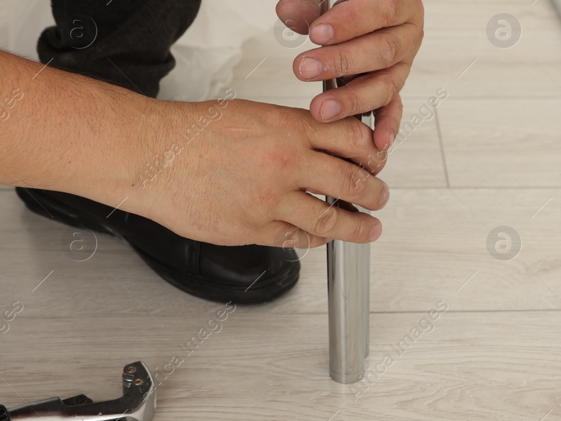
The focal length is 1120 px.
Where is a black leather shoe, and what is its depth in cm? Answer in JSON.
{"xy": [179, 251], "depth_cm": 80.2}
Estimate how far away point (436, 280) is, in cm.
83.7
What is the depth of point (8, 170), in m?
0.635
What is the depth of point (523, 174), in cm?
94.7
